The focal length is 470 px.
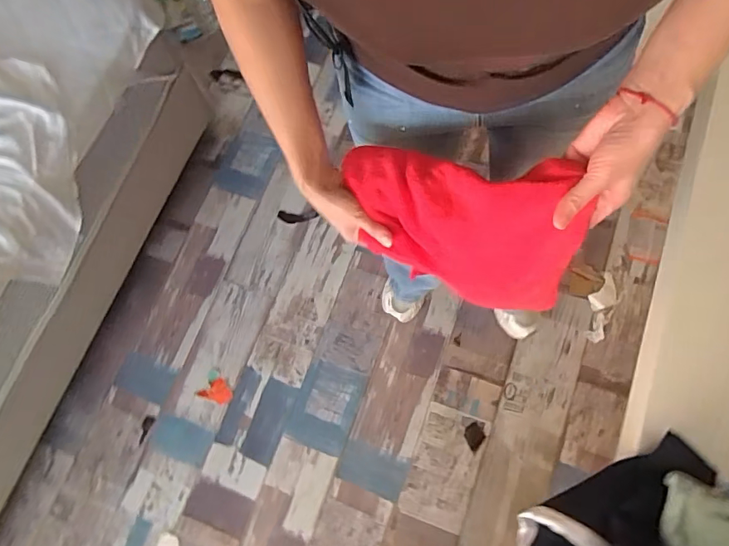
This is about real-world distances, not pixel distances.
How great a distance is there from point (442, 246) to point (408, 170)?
0.098 metres

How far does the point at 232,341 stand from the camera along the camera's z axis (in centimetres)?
126.8

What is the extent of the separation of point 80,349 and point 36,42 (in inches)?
27.41

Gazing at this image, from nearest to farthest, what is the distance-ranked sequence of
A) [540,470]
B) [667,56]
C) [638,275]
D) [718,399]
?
1. [667,56]
2. [718,399]
3. [540,470]
4. [638,275]

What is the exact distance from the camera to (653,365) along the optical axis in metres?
0.543

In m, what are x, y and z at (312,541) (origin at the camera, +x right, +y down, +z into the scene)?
(-0.122, 0.633, 1.113)

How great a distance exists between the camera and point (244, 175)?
55.43 inches

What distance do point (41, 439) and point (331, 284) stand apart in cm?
80.3

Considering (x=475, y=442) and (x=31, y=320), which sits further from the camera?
(x=475, y=442)

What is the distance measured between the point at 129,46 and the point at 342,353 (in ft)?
2.843

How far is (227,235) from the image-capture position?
1.372 meters

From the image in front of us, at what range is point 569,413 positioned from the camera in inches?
45.83

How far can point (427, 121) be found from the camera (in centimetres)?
60.0

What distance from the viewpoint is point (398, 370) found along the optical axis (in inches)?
48.21

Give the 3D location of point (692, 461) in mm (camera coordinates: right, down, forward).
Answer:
(326, 188, 469)

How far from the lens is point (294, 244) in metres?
1.354

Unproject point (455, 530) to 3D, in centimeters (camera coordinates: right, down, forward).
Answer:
(21.2, 60.0, 109.8)

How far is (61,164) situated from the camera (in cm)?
95.1

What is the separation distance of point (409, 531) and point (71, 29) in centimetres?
132.1

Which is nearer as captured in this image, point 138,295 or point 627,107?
point 627,107

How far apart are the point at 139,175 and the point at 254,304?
0.442 m

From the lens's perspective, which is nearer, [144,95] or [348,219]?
[348,219]

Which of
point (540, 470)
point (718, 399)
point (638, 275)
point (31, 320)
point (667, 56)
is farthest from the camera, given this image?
point (638, 275)
